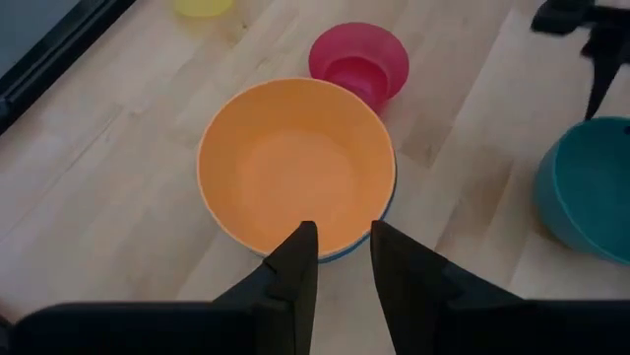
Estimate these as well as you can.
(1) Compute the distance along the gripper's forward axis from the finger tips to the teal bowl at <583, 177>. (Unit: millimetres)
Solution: Approximately 247 millimetres.
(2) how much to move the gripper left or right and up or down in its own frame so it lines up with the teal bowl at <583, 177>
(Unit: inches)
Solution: Move 11.6 inches right and 2.6 inches down.
